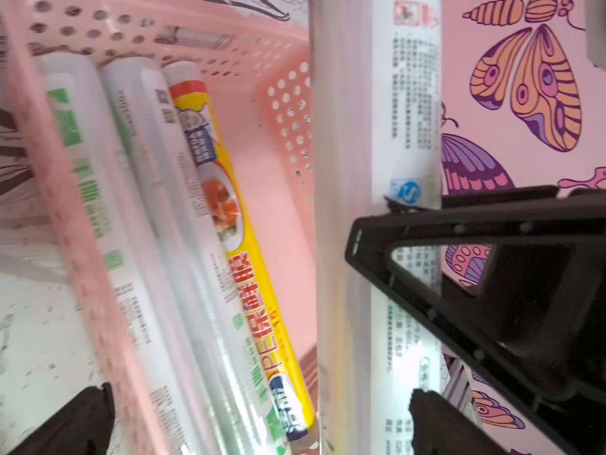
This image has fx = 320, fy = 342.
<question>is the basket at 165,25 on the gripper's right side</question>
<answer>No.</answer>
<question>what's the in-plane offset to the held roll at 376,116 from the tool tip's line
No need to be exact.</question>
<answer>Right: 2 inches / up: 3 inches.</answer>
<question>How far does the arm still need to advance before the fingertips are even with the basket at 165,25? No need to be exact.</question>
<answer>~7 inches.</answer>
